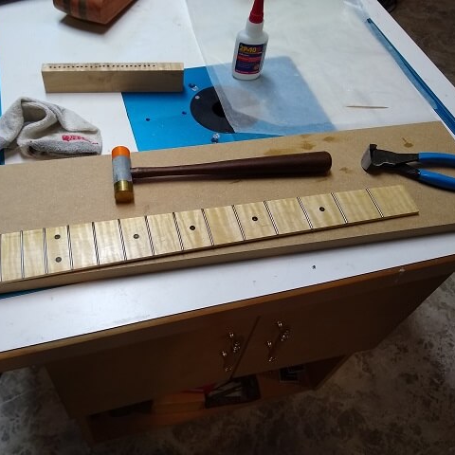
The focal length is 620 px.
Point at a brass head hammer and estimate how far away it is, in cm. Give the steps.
Position in the image: (216, 168)
Endpoints: (114, 173), (332, 160)
Apparent size = √((332 - 114)² + (173 - 160)²) = 218 px
Real size ≈ 22.0 cm
Depth = focal length · real size / apparent size = 620 · 22.0 / 218 = 62.6 cm
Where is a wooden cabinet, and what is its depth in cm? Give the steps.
Position in the image: (231, 351)
Endpoints: (61, 396), (445, 277)
Apparent size = √((445 - 61)² + (396 - 277)²) = 402 px
Real size ≈ 49.1 cm
Depth = focal length · real size / apparent size = 620 · 49.1 / 402 = 75.7 cm
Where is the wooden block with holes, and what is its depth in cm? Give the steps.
Position in the image: (113, 77)
Endpoints: (42, 78), (182, 77)
Apparent size = √((182 - 42)² + (78 - 77)²) = 140 px
Real size ≈ 16.4 cm
Depth = focal length · real size / apparent size = 620 · 16.4 / 140 = 72.6 cm
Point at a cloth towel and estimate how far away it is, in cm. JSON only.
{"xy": [44, 131], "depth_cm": 67.0}
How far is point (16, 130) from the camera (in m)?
0.66
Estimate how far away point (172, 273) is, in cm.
58.3
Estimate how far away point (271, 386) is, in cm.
101.4
